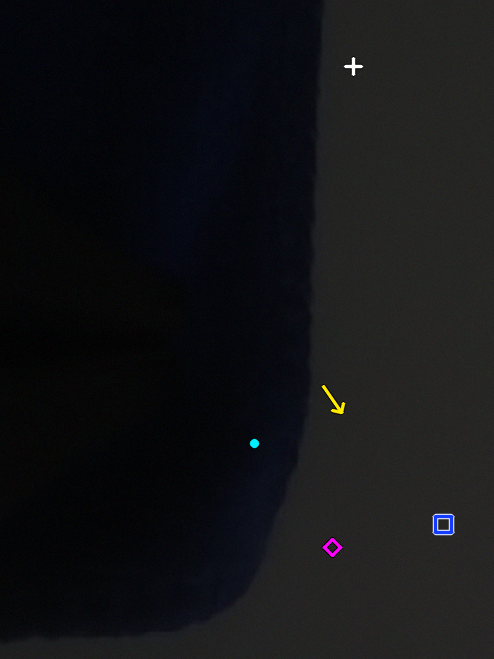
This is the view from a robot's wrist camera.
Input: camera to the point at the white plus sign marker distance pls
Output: 13.3 cm
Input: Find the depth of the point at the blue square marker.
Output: 13.7 cm
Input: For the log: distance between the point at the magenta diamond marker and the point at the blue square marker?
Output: 1.4 cm
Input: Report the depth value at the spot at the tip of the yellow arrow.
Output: 13.4 cm
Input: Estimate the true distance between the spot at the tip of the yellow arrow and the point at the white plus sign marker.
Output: 4.1 cm
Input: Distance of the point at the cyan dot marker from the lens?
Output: 12.9 cm
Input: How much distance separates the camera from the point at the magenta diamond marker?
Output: 13.5 cm
